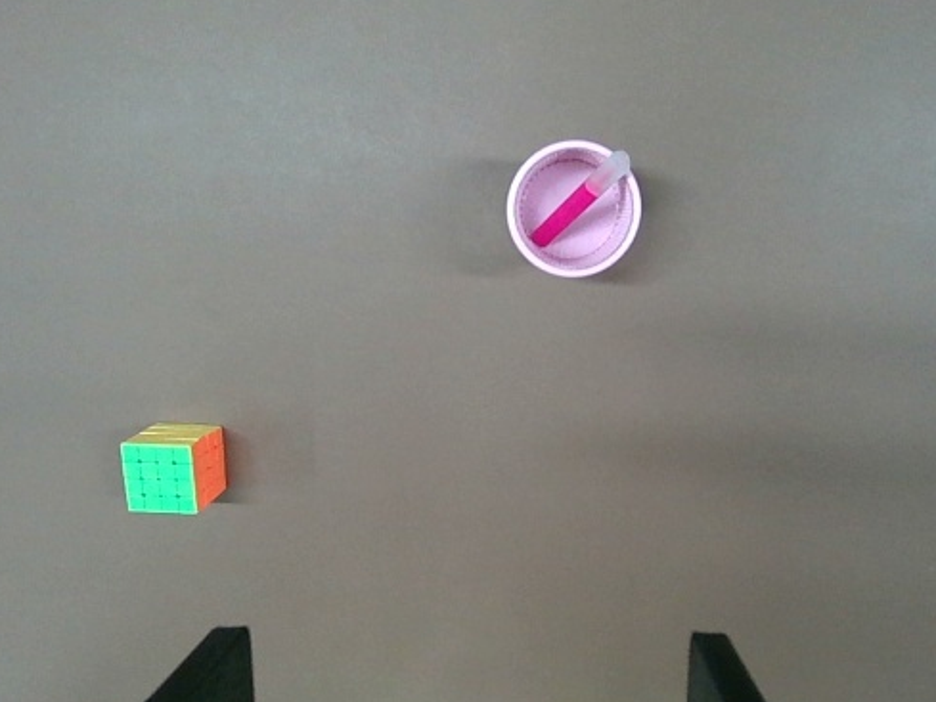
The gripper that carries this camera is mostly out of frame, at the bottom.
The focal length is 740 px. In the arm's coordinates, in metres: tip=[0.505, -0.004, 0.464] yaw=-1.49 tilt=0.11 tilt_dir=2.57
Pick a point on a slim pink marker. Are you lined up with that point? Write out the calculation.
Slim pink marker: at (615, 167)
Where the gripper would land: (541, 373)
Offset right in the picture ≈ 0.053 m
Offset up in the picture ≈ 0.151 m
Picture right, in the arm's axes = (cos(yaw), sin(yaw)) = (cos(-1.49), sin(-1.49)) = (0.081, -0.997)
Picture up, in the arm's axes = (-sin(yaw), cos(yaw)) = (0.997, 0.081)
Move = offset right × picture right + offset up × picture up = 0.053 × (0.081, -0.997) + 0.151 × (0.997, 0.081) = (0.155, -0.041) m
New position = tip + move = (0.505, -0.004) + (0.155, -0.041) = (0.660, -0.045) m
Length of the move = √(0.155² + (-0.041)²) = 0.160 m
Lined up (within 0.02 m)? 0.160 ≥ 0.02, so no
